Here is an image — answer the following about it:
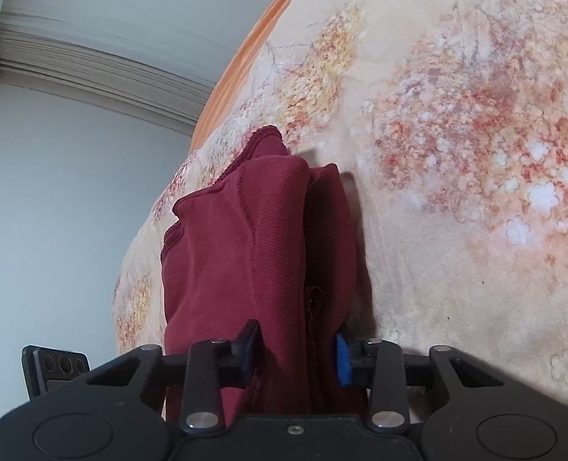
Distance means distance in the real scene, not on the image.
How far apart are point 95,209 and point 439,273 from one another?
2061 mm

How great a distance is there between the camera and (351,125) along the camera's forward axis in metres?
0.184

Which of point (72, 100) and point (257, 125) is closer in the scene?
point (257, 125)

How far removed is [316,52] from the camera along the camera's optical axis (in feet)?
0.868

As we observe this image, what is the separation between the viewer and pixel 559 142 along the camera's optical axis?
0.073m

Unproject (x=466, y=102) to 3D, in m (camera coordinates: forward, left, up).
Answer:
(0.112, -0.078, 0.057)

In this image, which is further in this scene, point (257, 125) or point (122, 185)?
point (122, 185)

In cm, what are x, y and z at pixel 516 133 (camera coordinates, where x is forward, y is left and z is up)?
(8.9, -8.5, 3.8)

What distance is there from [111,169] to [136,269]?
65.47 inches

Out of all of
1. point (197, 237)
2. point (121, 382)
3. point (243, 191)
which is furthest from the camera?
point (197, 237)

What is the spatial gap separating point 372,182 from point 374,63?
0.093 meters

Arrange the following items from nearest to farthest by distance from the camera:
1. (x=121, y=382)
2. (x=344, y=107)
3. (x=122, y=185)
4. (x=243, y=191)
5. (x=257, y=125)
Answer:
(x=121, y=382) < (x=243, y=191) < (x=344, y=107) < (x=257, y=125) < (x=122, y=185)

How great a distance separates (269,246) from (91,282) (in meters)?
1.766

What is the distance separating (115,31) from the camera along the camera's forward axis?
5.729ft

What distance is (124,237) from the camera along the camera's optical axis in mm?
1774

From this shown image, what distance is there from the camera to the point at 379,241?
0.135 metres

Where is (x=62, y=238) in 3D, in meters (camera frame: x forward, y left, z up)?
(1.509, 1.297, -0.022)

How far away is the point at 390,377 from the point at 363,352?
0.074ft

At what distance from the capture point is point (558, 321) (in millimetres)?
63

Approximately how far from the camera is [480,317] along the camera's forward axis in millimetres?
87

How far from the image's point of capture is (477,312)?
89mm

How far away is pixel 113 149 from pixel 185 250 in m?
2.237

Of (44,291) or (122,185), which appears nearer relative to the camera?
(44,291)
